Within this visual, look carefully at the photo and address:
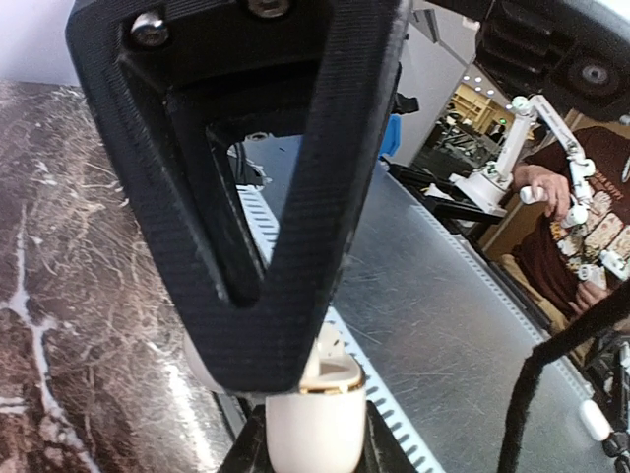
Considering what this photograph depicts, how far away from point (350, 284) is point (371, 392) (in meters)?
0.117

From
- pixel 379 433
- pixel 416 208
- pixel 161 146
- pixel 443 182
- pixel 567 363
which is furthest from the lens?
pixel 443 182

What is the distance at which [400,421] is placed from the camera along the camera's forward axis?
21.6 centimetres

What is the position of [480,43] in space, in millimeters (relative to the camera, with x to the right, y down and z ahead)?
(46, -51, 71)

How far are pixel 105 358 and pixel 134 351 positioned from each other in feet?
0.061

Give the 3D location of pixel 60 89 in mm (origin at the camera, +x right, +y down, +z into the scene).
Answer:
(-366, -220, 375)

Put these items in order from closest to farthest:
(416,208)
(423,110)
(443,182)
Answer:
(416,208) < (443,182) < (423,110)

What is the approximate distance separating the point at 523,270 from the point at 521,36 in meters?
0.928

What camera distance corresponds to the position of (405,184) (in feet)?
2.261

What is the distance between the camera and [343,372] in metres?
0.065

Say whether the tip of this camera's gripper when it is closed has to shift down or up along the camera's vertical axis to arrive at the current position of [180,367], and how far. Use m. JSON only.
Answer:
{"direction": "down", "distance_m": 0.023}

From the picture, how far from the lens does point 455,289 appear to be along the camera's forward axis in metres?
0.417

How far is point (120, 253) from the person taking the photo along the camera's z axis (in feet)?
0.742

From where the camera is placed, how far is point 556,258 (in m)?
0.691

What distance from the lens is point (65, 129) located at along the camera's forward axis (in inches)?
12.12

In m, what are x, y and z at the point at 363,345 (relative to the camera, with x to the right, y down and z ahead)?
(0.046, 0.088, 0.266)

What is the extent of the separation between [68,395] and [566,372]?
59.9 cm

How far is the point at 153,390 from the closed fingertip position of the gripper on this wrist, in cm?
11.8

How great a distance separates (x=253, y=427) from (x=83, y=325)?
153 mm

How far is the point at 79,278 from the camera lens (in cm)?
19.2

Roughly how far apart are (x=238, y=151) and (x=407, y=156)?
1.063 meters

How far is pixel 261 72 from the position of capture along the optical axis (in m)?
0.078

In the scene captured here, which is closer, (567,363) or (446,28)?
(567,363)

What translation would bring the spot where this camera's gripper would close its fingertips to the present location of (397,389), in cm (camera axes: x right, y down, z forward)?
(6.8, 6.4, 14.8)

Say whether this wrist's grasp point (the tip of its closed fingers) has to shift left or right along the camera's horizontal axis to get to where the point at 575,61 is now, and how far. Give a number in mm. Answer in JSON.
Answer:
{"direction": "right", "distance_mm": 67}

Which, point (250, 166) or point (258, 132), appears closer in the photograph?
point (258, 132)
